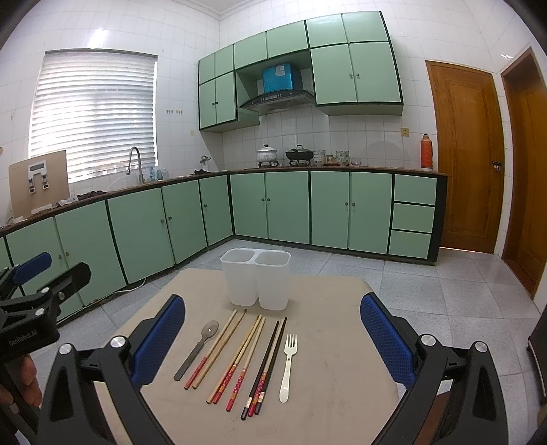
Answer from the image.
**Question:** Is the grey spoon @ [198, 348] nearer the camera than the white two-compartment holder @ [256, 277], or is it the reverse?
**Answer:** The grey spoon

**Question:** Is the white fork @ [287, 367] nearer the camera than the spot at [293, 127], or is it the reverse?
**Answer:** The white fork @ [287, 367]

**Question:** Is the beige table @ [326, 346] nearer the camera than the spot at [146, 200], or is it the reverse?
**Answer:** The beige table @ [326, 346]

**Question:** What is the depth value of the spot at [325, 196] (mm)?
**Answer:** 1849mm

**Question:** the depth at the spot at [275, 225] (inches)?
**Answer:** 86.8in

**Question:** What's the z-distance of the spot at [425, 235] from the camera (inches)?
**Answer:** 57.7in

